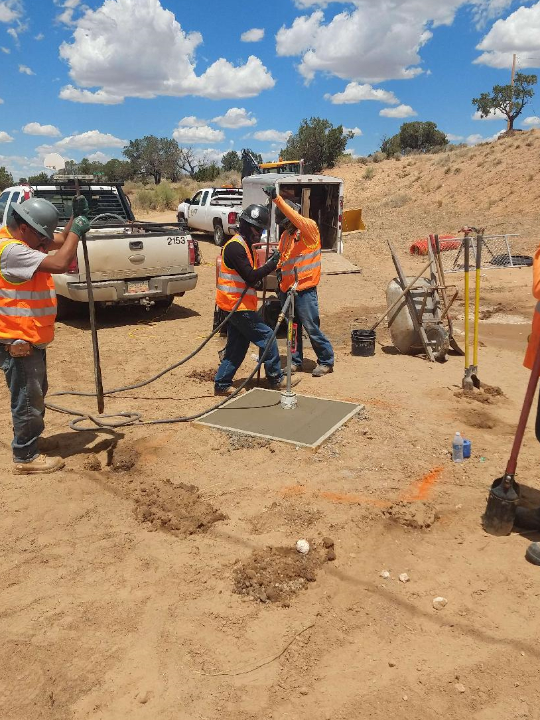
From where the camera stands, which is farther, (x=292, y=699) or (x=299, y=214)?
(x=299, y=214)

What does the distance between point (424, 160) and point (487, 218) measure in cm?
1535

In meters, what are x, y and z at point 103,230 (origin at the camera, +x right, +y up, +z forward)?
(-2.58, 2.00, 8.89)

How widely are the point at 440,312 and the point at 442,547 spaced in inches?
183

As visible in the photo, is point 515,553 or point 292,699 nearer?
point 292,699

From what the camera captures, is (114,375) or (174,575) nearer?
(174,575)

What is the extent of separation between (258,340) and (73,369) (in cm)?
261

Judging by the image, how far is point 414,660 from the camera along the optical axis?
2.65 metres

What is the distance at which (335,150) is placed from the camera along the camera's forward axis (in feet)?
153

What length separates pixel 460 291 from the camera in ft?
36.5

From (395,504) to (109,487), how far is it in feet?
6.77

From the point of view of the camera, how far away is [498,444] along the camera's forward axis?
488cm

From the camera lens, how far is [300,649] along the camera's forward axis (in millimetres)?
2740

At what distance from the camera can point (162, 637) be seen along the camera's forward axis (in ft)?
9.27

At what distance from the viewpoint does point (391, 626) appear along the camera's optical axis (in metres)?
2.86

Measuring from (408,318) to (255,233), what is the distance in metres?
2.77

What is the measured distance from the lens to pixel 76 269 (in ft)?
26.1

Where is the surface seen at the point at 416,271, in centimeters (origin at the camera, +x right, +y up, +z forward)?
(351, 212, 1379)

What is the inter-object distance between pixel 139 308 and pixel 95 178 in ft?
7.79

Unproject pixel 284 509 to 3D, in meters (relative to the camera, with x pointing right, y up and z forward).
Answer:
(0.10, -1.00, 3.90)

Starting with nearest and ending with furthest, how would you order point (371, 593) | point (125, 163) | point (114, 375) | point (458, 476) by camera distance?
point (371, 593) → point (458, 476) → point (114, 375) → point (125, 163)

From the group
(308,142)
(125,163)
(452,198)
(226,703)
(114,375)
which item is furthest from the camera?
(125,163)

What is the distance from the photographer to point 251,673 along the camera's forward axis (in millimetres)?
2610
